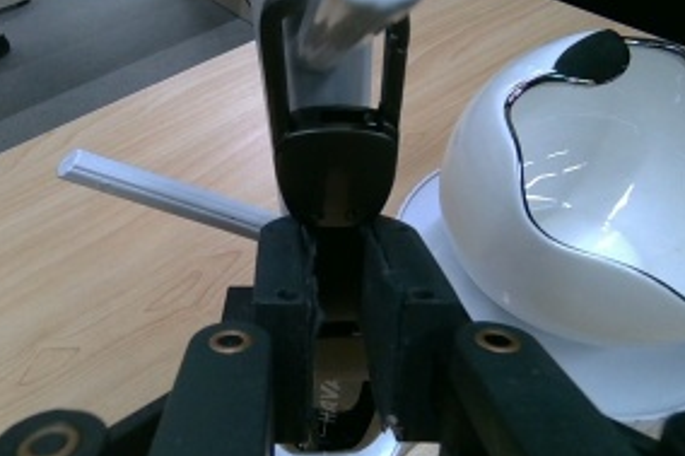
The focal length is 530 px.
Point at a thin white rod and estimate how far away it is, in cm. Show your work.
Location: (157, 189)
Opposite edges: (63, 161), (263, 225)
Size in pixels = √((263 - 63)² + (225 - 161)²) = 210 px
Real size ≈ 4.3 cm
Distance = focal length × real size / size in pixels = 530 × 4.3 / 210 = 10.9 cm
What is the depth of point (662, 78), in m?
0.232
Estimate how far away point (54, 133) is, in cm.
38.7
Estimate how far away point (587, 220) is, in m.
0.265
